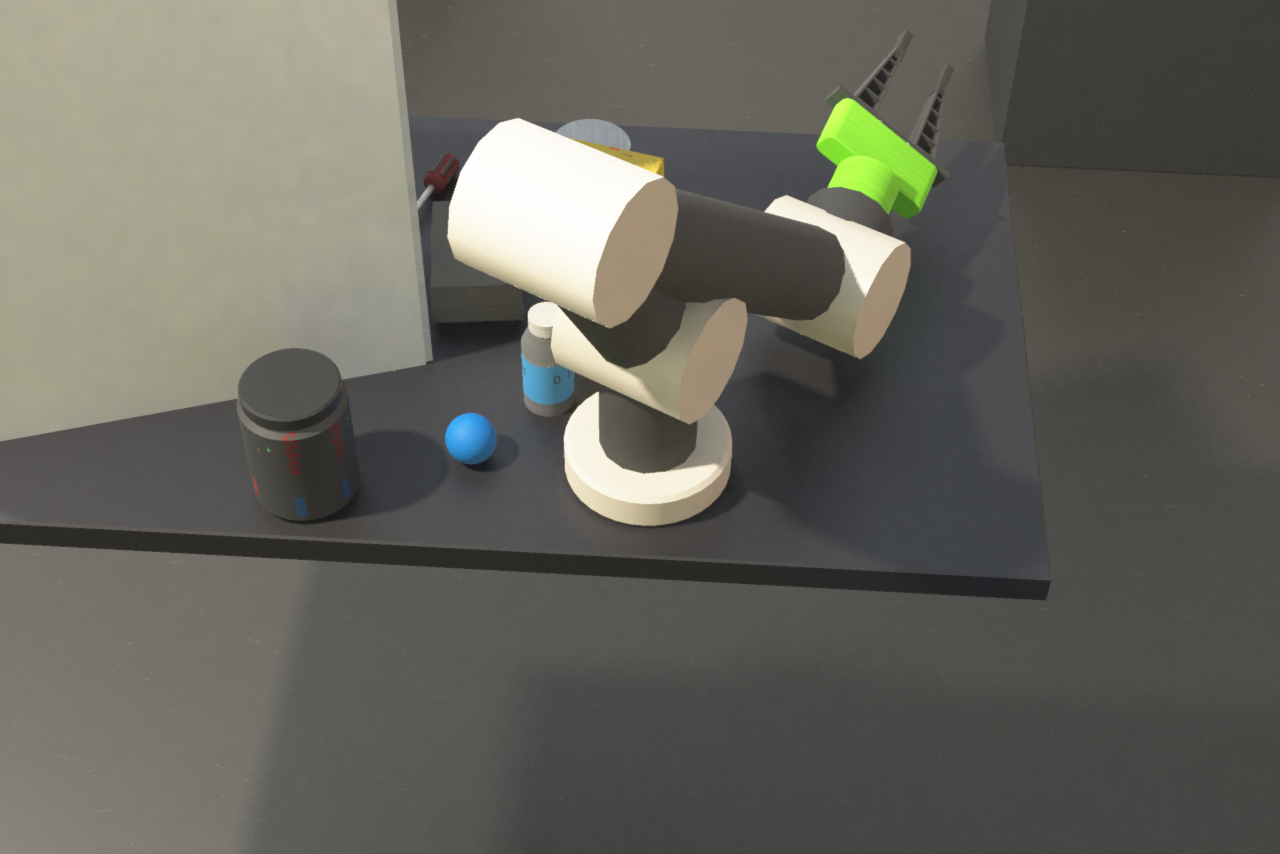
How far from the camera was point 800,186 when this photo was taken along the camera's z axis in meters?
1.845

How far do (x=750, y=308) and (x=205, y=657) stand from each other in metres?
1.279

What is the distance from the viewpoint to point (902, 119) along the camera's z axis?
10.852ft

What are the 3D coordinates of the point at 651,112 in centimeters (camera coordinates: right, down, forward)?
(2.0, -55.0, 331.6)

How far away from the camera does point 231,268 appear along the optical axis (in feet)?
5.050

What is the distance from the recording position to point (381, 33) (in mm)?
1416

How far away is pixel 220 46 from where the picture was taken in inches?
54.63

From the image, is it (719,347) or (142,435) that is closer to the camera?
(719,347)

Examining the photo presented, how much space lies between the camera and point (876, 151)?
5.586 ft

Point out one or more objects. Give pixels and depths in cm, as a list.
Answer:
- screwdriver [439,176]: 182.0 cm
- jar [298,434]: 147.3 cm

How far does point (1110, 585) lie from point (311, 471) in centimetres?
144.0

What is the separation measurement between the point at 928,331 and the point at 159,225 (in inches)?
26.68

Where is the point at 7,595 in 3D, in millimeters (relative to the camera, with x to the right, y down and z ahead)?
(-860, 229, 2580)

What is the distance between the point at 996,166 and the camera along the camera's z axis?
6.129 ft

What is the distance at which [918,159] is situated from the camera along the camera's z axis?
172.6cm

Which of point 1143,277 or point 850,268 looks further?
point 1143,277

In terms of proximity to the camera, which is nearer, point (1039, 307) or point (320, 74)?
point (320, 74)

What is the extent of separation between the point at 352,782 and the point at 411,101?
1.393 metres
